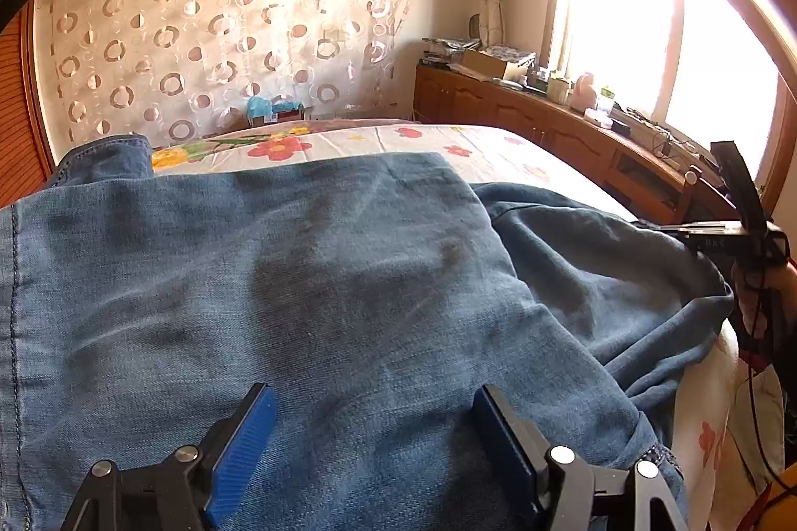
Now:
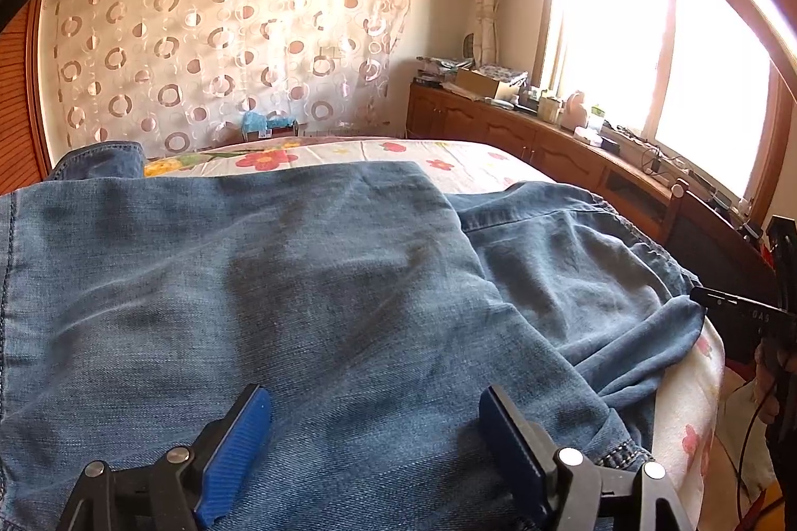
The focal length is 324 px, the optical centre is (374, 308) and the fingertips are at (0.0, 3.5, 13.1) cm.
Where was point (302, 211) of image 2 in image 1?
[328, 208]
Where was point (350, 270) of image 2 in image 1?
[384, 272]
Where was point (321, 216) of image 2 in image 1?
[349, 214]
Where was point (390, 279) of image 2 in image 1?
[426, 280]
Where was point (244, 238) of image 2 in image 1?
[268, 239]
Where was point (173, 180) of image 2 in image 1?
[186, 179]
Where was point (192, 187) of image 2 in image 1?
[208, 185]
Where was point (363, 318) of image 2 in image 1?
[399, 320]
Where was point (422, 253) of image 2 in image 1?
[457, 253]
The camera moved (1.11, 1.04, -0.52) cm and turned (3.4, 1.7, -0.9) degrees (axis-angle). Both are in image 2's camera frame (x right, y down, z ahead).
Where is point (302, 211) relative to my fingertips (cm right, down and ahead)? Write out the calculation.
Same point in image 1: (328, 208)
Lens distortion: too large to triangulate
Depth by eye: about 16.1 cm
Right of the camera: about -3.8 cm
Down from the camera: about -5.1 cm
From the fingertips = (right, down, depth) - fingertips = (-3.8, -5.1, 16.1) - (0.0, 3.5, 13.1) = (-3.8, -8.6, 3.0) cm
Would closing now pinch that exact spot? no
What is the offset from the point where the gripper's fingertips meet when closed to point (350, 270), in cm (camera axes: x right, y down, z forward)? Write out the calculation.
Same point in image 1: (384, 272)
Lens distortion: small
Without the rotation = (384, 272) rotated by (-3.4, -1.7, 0.9) degrees = (375, 291)
Disparity in x = 375 - 350 = 25 px
Pixels from centre = 375 - 374 = 1 px
Depth = (focal length * move right - pixels from centre * move ahead) / disparity = (324 * 1.11 - 1 * (-0.52)) / 25 = (359.64 - (-0.52)) / 25 = 360.16 / 25 = 14.4 cm
Right of the camera = (x - centre x) * depth / focal length = (350 - 374) * 14.4 / 324 = -1.1 cm
Down from the camera = (y - centre y) * depth / focal length = (270 - 308) * 14.4 / 324 = -1.7 cm
From the fingertips = (right, down, depth) - fingertips = (-1.1, -1.7, 14.4) - (0.0, 3.5, 13.1) = (-1.1, -5.2, 1.3) cm
Would closing now pinch that exact spot? no
